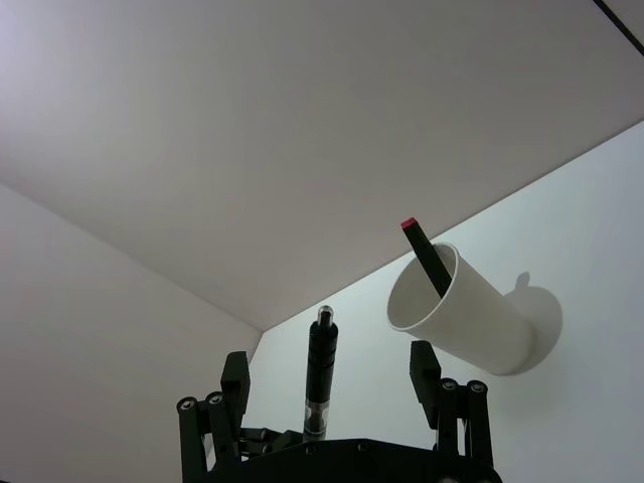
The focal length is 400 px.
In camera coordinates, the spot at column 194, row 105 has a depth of 546 millimetres.
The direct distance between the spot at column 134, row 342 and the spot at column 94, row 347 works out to 78 millimetres.
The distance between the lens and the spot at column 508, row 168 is 483 millimetres.
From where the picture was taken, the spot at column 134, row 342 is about 865 millimetres away.
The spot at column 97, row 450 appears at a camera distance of 769 millimetres.
